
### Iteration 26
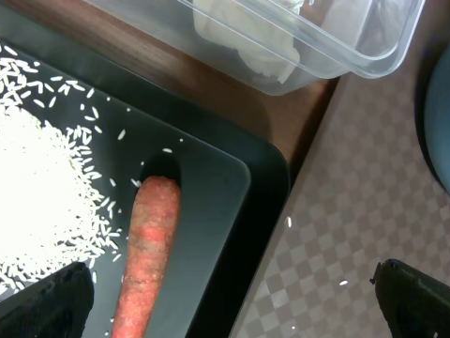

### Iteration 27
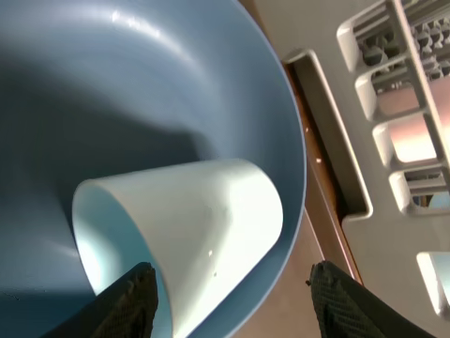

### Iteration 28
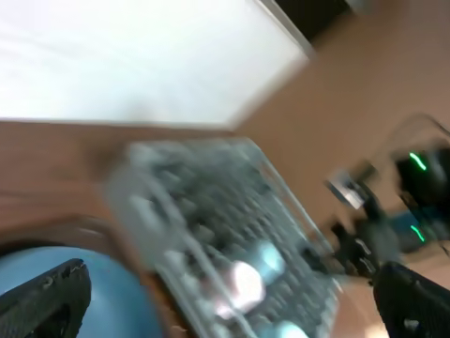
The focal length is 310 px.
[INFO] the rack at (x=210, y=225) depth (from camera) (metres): 0.59
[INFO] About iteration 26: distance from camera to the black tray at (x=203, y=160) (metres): 0.21
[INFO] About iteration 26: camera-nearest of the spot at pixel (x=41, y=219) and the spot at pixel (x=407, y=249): spot at pixel (x=41, y=219)
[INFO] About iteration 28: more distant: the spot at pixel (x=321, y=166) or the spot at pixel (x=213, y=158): spot at pixel (x=321, y=166)
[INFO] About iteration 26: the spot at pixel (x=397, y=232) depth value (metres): 0.25
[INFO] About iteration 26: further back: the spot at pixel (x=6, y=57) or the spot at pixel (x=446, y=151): spot at pixel (x=446, y=151)
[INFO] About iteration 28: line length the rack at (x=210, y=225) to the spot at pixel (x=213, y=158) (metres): 0.18
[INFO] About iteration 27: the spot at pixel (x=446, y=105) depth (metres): 0.22
